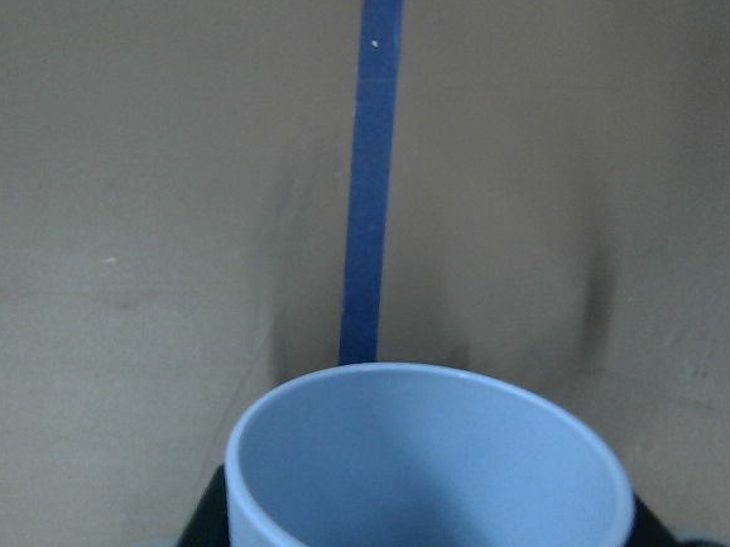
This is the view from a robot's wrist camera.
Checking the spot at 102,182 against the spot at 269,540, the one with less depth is the spot at 269,540.
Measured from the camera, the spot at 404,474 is 13.4cm away.
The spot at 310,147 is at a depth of 15.0cm.
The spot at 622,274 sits 15.8cm from the camera.
